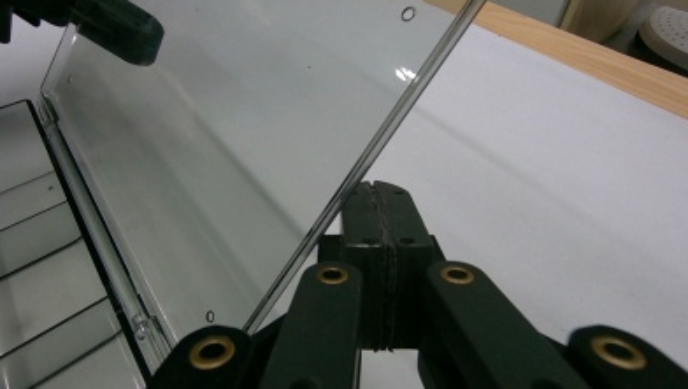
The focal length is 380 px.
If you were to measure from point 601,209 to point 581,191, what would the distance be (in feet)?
0.04

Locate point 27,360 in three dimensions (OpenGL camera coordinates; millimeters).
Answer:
(-122, -64, -145)

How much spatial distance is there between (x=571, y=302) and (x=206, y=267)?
0.525 feet

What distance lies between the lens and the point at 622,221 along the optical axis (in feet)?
0.62

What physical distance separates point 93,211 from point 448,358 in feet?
0.44

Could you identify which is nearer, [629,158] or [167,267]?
[167,267]

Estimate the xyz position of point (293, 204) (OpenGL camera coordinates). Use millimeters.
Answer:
(-26, -5, -198)

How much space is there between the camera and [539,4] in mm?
1216

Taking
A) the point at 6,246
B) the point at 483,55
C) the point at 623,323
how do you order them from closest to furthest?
the point at 623,323
the point at 6,246
the point at 483,55

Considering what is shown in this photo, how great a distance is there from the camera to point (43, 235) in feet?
0.60

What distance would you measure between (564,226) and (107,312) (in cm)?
21.2

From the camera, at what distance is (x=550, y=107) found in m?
0.25

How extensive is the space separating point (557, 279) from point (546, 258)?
0.01 meters

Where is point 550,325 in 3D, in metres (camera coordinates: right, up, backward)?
(0.084, -0.053, -0.156)

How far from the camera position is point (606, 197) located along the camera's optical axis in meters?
0.20

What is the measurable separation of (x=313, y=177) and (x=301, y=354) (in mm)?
161

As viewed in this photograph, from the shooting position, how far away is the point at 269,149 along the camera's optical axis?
0.736 feet

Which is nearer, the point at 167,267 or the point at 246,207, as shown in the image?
the point at 167,267

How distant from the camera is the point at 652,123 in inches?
9.45

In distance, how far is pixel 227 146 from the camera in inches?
8.90

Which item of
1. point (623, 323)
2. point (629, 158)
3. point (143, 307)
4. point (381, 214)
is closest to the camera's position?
point (381, 214)

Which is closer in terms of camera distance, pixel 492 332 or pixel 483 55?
pixel 492 332

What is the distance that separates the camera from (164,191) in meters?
0.20
